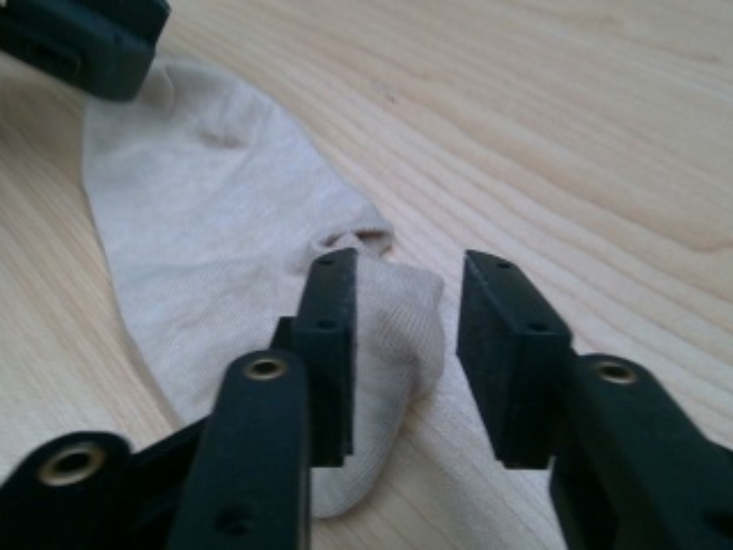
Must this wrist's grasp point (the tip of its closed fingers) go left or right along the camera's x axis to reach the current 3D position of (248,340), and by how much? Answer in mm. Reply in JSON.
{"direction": "left", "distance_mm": 40}

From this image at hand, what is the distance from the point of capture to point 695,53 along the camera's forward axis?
22.0 cm

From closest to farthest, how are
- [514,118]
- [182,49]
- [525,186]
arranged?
[525,186], [514,118], [182,49]

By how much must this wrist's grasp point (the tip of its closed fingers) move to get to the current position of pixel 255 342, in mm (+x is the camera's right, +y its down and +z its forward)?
(-38, 11, 17)

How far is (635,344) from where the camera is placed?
5.56 inches

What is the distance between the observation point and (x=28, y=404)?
139 mm

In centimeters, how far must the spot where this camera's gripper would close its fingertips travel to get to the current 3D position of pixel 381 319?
1.4

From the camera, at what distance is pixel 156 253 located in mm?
164

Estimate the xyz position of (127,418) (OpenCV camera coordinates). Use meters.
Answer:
(-0.065, 0.039, 0.134)

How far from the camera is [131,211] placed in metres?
0.176

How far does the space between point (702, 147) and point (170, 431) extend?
8.08 inches

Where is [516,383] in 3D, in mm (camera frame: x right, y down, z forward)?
(22, 16, 73)

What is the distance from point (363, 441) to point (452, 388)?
3.0 centimetres

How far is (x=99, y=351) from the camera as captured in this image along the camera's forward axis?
148 mm

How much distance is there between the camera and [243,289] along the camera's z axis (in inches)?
5.67

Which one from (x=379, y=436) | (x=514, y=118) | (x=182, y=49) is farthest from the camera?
(x=182, y=49)

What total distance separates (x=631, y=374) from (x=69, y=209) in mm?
188

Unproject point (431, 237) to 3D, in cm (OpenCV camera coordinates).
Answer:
(2.2, -1.3, 16.6)

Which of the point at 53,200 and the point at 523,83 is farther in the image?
the point at 523,83

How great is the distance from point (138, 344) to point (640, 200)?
16.8 cm

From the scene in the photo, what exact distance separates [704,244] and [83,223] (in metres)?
0.212

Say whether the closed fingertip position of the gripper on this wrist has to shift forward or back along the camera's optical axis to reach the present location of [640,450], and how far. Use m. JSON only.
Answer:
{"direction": "back", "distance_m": 0.057}

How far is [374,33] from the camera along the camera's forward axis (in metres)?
0.238

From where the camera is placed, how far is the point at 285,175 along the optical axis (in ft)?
0.574

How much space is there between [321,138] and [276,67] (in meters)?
0.056

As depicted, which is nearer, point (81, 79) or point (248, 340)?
point (248, 340)
